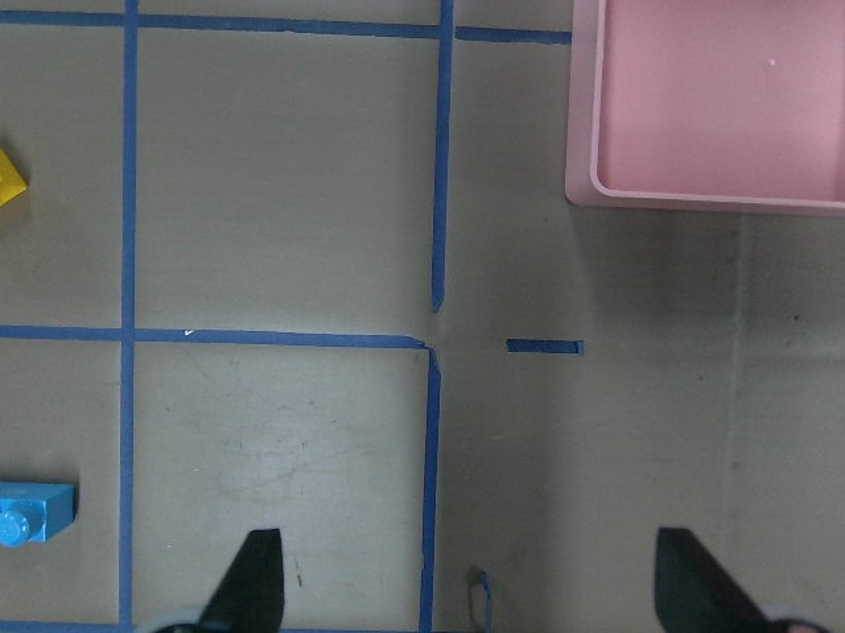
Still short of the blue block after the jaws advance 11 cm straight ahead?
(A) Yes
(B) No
(A) Yes
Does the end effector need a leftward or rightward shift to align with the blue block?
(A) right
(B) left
(B) left
